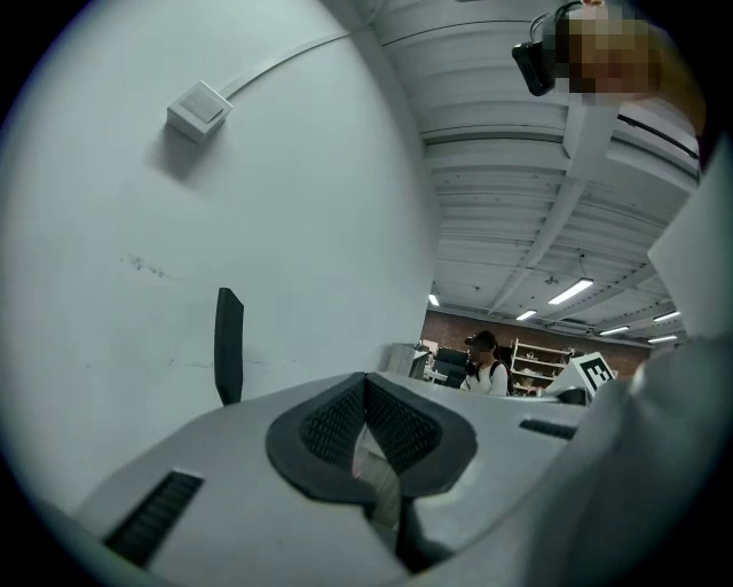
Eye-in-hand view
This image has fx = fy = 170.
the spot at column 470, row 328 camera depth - 528 centimetres
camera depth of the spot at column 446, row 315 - 570 centimetres
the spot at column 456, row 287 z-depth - 417 centimetres
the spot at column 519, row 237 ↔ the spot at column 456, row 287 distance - 248 centimetres
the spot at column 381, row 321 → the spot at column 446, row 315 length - 557 centimetres
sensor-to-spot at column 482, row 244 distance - 226 centimetres
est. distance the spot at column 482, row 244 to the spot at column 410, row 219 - 192 centimetres
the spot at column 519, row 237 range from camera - 178 centimetres
